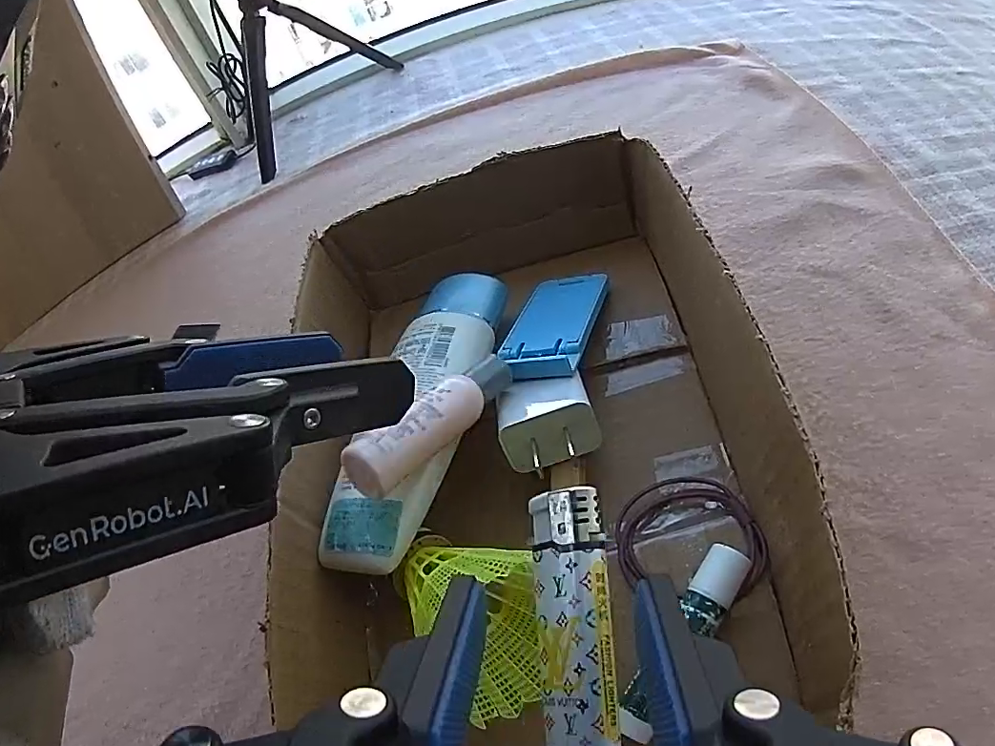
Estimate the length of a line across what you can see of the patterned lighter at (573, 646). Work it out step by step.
True size: about 1.5 cm
Edge pixels: (541, 649), (612, 644)
Size in pixels = sqrt((612 - 541)^2 + (649 - 644)^2) = 71 px
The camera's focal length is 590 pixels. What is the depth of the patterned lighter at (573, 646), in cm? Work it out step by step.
Depth = focal length * true size / size in pixels = 590 * 1.5 / 71 = 12.5 cm
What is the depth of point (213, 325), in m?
0.350
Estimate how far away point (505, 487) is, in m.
0.235
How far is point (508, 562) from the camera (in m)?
0.177
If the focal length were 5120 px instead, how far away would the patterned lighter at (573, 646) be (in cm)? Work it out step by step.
Depth = focal length * true size / size in pixels = 5120 * 1.5 / 71 = 108.2 cm
